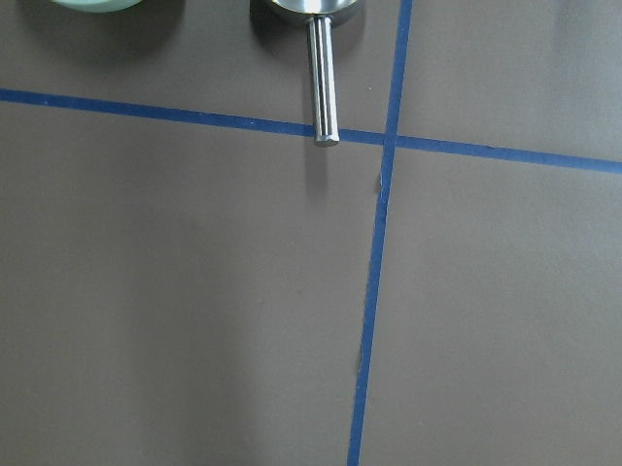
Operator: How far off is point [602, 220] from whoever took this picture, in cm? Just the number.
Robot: 39.6
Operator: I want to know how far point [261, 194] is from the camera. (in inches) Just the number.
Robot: 14.9
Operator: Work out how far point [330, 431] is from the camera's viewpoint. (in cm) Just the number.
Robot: 38.9
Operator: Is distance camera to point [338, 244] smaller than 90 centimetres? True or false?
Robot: True.
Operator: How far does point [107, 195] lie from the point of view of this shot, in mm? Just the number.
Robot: 373
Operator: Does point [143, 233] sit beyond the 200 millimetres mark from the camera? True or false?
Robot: True.
